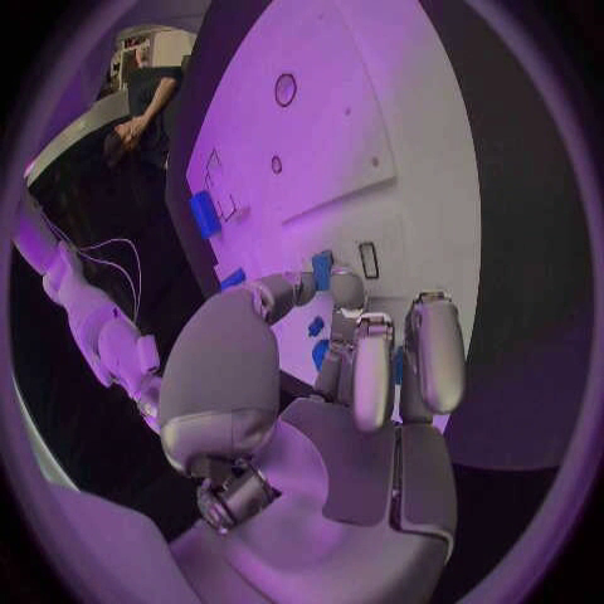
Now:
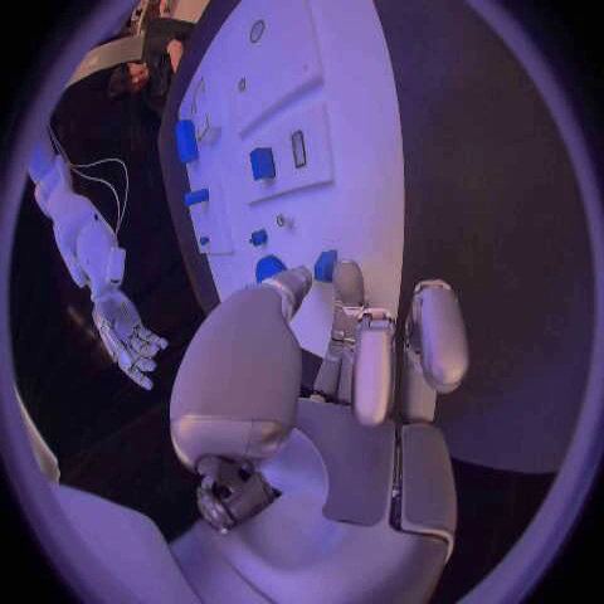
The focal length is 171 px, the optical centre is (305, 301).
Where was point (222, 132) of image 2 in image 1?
[251, 212]
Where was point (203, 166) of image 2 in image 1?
[229, 240]
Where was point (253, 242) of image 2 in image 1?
[312, 333]
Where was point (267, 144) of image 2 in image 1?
[325, 245]
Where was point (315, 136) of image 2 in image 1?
[389, 250]
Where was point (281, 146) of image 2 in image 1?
[345, 252]
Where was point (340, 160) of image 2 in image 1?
[415, 275]
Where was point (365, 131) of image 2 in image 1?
[444, 250]
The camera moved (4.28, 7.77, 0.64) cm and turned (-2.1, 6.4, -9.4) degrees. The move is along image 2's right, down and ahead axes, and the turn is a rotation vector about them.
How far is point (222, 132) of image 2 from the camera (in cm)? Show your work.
Same point in image 1: (251, 212)
Lens distortion: too large to triangulate
Depth: about 16.8 cm
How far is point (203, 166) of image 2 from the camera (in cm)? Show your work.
Same point in image 1: (229, 240)
Lens distortion: too large to triangulate
Depth: about 22.4 cm
